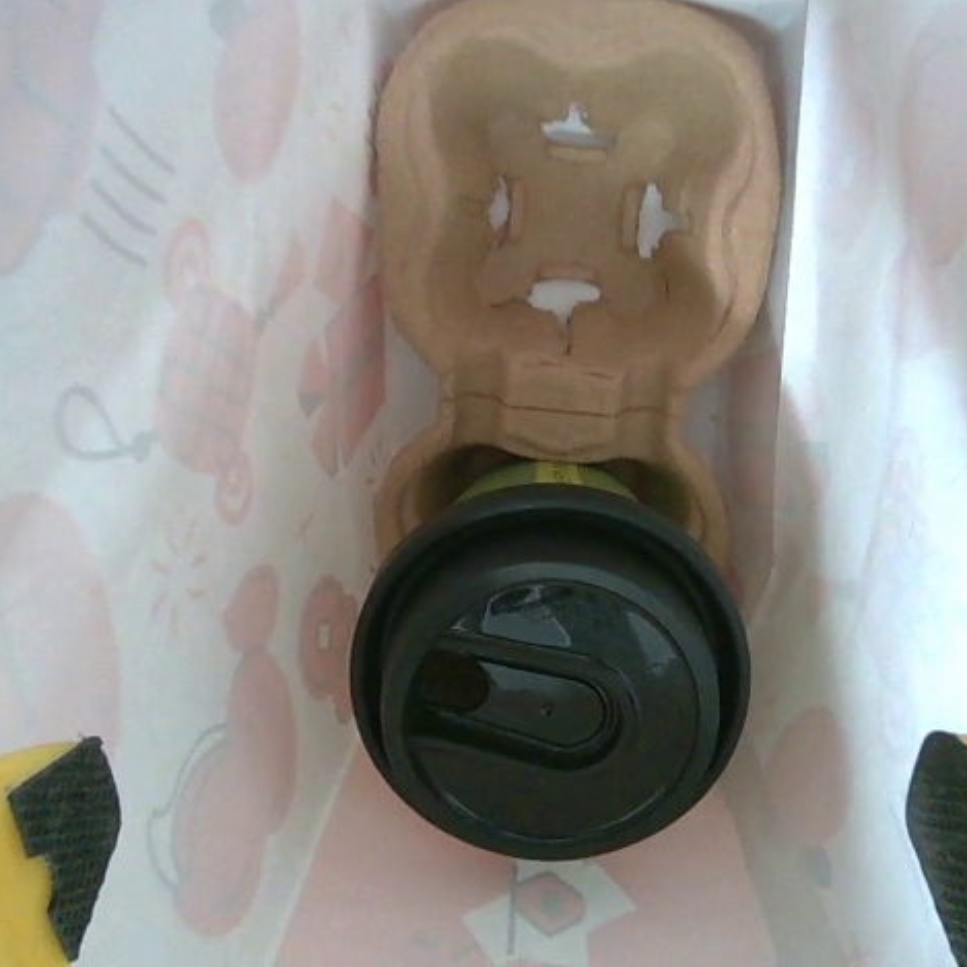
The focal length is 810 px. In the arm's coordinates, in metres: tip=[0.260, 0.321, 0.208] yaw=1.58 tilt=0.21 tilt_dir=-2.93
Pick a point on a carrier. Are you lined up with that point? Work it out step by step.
Carrier: pixel (570, 205)
Spot straight below the gripper: (523, 560)
Error right in the image ≈ 0.014 m
Error up in the image ≈ 0.076 m
Image right, in the arm's axes = (cos(yaw), sin(yaw)) = (cos(1.58), sin(1.58)) = (-0.009, 1.000)
Image up, in the arm's axes = (-sin(yaw), cos(yaw)) = (-1.000, -0.009)
Move = error right × image right + error up × image up = 0.014 × (-0.009, 1.000) + 0.076 × (-1.000, -0.009) = (-0.076, 0.013) m
Target = tip + move = (0.260, 0.321) + (-0.076, 0.013) = (0.184, 0.334) m
Distance to move = √((-0.076)² + 0.013²) = 0.077 m
Lined up (within 0.02 m)? 0.077 ≥ 0.02, so no
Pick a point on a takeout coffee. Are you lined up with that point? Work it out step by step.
Takeout coffee: pixel (549, 689)
Spot straight below the gripper: (523, 560)
Error right in the image ≈ 0.006 m
Error up in the image ≈ -0.028 m
Image right, in the arm's axes = (cos(yaw), sin(yaw)) = (cos(1.58), sin(1.58)) = (-0.009, 1.000)
Image up, in the arm's axes = (-sin(yaw), cos(yaw)) = (-1.000, -0.009)
Move = error right × image right + error up × image up = 0.006 × (-0.009, 1.000) + (-0.028) × (-1.000, -0.009) = (0.028, 0.006) m
Target = tip + move = (0.260, 0.321) + (0.028, 0.006) = (0.288, 0.327) m
Distance to move = √(0.028² + 0.006²) = 0.029 m
Lined up (within 0.02 m)? 0.029 ≥ 0.02, so no
